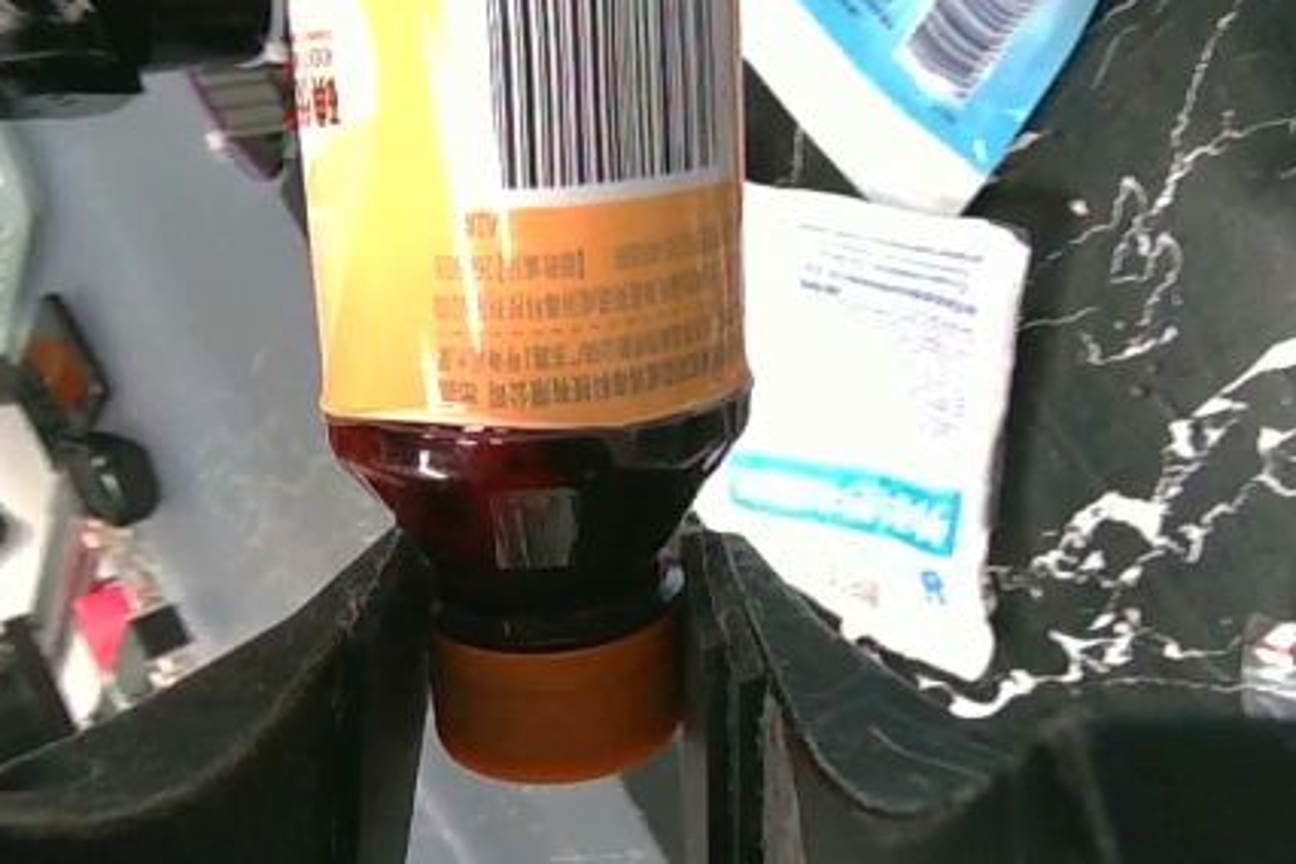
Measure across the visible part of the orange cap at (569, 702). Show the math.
Actual span ≈ 2.6 cm
Endpoints: (435, 717), (680, 691)
Span in pixels = √((680 − 435)² + (717 − 691)²) = 246 px
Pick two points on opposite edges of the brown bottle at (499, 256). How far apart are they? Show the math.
Actual span ≈ 3.9 cm
Endpoints: (317, 274), (738, 233)
Span in pixels = √((738 − 317)² + (274 − 233)²) = 423 px
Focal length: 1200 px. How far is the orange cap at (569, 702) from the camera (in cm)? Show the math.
Depth = focal length × actual span ÷ span in pixels = 1200 × 2.6 ÷ 246 = 12.7 cm
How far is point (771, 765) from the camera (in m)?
0.080
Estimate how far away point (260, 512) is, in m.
0.612
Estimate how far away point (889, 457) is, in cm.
27.5
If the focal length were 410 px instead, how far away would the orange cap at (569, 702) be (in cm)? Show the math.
Depth = focal length × actual span ÷ span in pixels = 410 × 2.6 ÷ 246 = 4.3 cm
